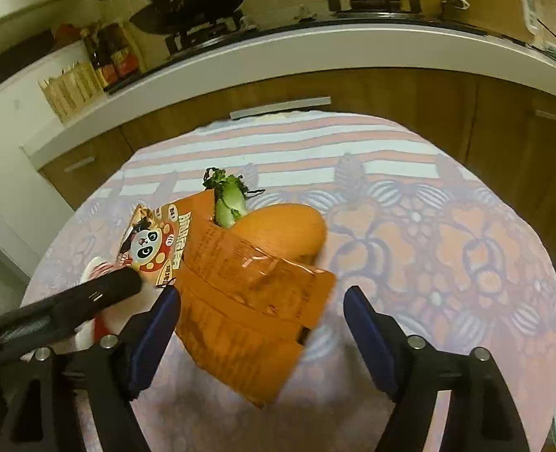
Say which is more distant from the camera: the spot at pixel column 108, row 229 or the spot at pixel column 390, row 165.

My answer is the spot at pixel column 108, row 229.

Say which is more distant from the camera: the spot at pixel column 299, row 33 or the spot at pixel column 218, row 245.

My answer is the spot at pixel column 299, row 33.

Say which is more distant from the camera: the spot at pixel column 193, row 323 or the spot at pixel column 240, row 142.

My answer is the spot at pixel column 240, row 142.

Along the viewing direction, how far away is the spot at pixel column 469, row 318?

116 millimetres.

